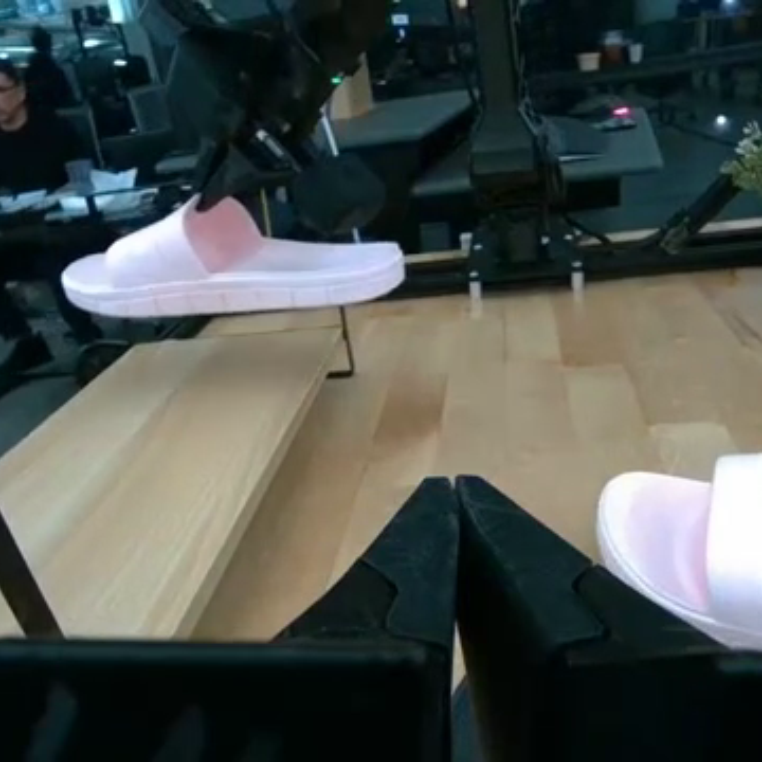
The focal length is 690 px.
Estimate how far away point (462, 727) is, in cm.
25.0
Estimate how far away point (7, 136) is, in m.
2.357
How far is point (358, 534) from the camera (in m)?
0.417
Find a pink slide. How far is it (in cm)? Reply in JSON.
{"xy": [195, 265], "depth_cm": 47.5}
